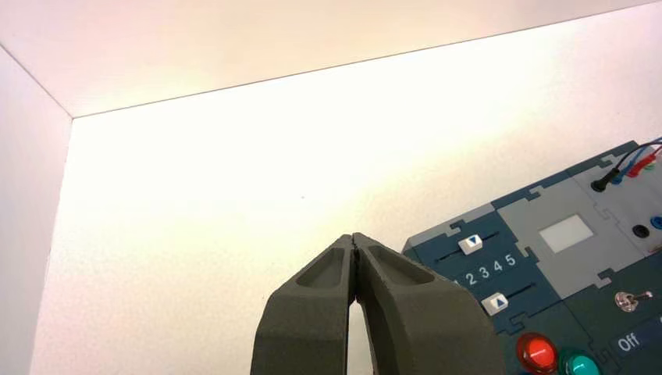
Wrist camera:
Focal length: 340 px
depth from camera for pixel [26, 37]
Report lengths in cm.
The camera is 43.6cm from pixel [26, 37].
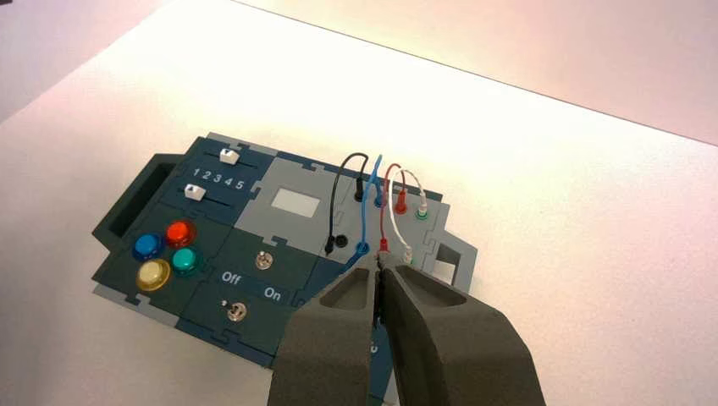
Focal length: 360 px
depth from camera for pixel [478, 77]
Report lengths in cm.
The camera is 59.7cm from pixel [478, 77].
